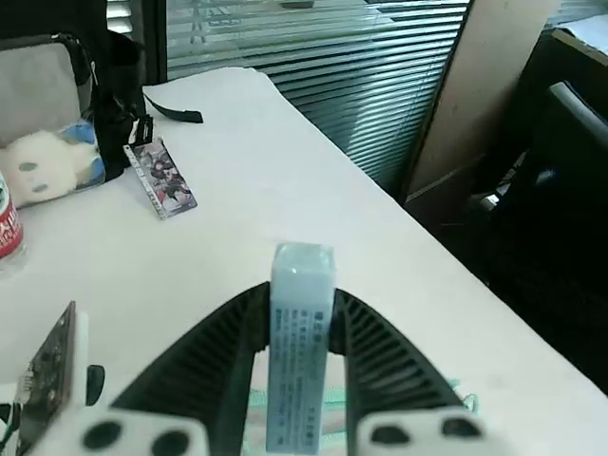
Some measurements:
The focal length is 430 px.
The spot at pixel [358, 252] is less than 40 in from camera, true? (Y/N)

Y.

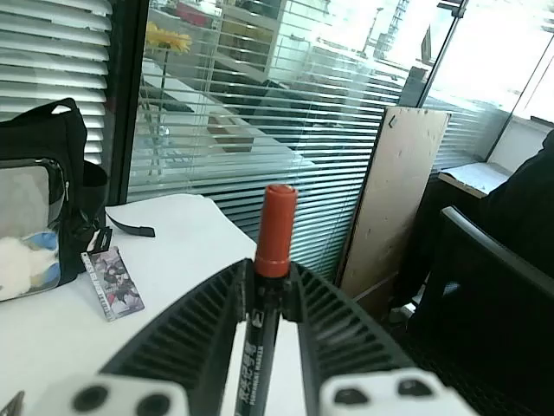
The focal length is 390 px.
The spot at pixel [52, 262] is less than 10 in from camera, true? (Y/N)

N.

